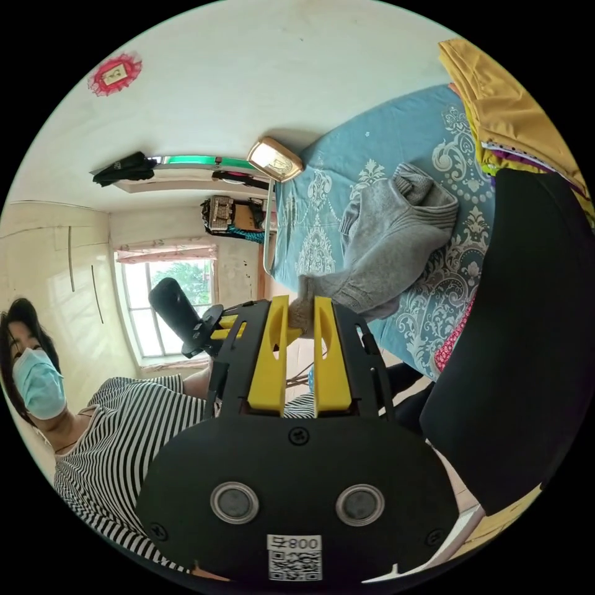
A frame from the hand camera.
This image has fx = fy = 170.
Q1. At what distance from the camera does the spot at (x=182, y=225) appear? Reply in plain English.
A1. Close to 3.16 m.

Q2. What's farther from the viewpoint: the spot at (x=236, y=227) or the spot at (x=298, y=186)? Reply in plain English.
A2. The spot at (x=236, y=227) is deeper.

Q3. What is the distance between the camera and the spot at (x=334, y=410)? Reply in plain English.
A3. The camera is 0.06 m from the spot at (x=334, y=410).

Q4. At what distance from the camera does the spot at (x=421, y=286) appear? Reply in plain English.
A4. Approximately 0.52 m.

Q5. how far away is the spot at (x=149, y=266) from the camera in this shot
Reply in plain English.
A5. Around 3.24 m.

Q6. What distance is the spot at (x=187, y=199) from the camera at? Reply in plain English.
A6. The spot at (x=187, y=199) sits about 2.59 m away.

